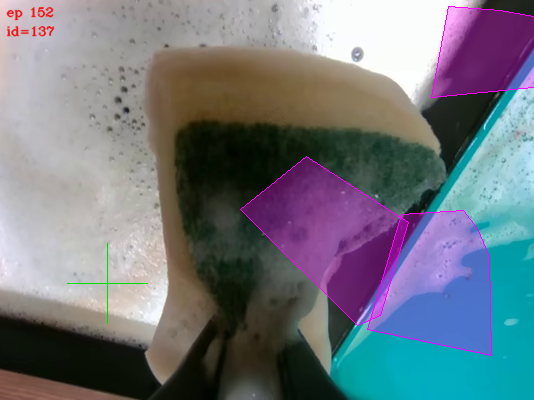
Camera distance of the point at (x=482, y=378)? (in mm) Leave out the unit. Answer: 228
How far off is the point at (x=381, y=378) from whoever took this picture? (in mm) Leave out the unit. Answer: 226
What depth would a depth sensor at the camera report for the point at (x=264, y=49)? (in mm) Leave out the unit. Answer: 138
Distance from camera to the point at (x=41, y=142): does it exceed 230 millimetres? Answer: No
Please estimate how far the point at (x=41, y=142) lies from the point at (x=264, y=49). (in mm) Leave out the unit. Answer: 100
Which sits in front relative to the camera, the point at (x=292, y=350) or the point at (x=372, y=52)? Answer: point at (x=292, y=350)
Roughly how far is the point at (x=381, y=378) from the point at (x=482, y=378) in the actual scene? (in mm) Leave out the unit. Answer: 63
